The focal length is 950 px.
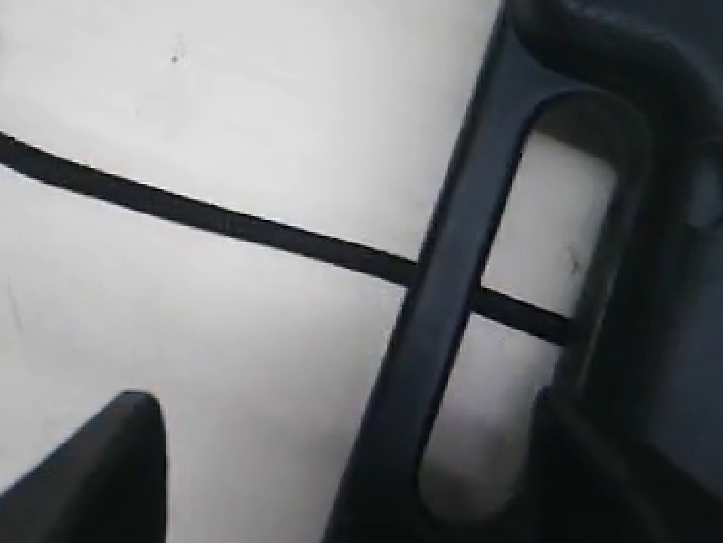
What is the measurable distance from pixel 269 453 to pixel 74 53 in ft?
0.374

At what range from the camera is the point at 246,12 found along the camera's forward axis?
0.246m

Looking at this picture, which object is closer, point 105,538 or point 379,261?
point 105,538

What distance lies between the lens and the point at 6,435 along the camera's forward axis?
233mm

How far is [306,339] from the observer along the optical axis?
0.238 m

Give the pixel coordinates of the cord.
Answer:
[184,207]

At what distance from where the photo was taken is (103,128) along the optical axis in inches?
9.50

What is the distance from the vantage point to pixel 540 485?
116 millimetres

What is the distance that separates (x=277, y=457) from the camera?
23.5 cm

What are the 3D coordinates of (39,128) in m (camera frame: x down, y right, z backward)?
(-0.037, -0.083, -0.241)

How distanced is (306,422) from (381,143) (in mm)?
73

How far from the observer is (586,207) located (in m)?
0.243

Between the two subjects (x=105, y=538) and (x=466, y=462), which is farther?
(x=466, y=462)

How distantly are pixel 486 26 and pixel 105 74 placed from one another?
0.326 feet

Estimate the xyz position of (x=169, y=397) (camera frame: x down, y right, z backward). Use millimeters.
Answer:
(31, -48, -235)

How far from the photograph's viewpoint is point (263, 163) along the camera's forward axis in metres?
0.242

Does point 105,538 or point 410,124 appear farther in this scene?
point 410,124

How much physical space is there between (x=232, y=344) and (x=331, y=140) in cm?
5.8
